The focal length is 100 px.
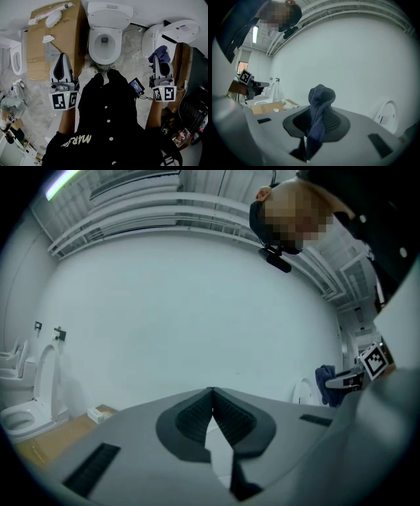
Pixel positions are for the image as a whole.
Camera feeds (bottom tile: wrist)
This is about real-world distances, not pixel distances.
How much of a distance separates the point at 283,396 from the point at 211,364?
727 millimetres

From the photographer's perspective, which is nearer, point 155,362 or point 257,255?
point 155,362

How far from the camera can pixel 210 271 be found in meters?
0.79

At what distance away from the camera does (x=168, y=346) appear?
0.60m

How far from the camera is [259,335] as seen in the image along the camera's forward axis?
0.74 metres

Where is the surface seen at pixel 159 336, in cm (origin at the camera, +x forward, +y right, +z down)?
(60.6, -32.8, -1.7)

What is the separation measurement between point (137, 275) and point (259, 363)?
1.26 m

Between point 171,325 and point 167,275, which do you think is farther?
point 167,275

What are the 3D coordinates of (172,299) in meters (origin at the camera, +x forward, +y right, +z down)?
(0.673, -0.277, -0.289)

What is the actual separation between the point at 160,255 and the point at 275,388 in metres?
1.61

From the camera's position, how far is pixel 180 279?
723 mm

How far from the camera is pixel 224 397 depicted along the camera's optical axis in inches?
3.33

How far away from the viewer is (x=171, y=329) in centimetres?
62.8

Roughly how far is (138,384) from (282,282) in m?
1.78

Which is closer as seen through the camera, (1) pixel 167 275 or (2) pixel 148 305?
(2) pixel 148 305

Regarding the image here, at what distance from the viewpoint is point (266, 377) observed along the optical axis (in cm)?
68.6

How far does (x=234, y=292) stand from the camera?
0.79 metres
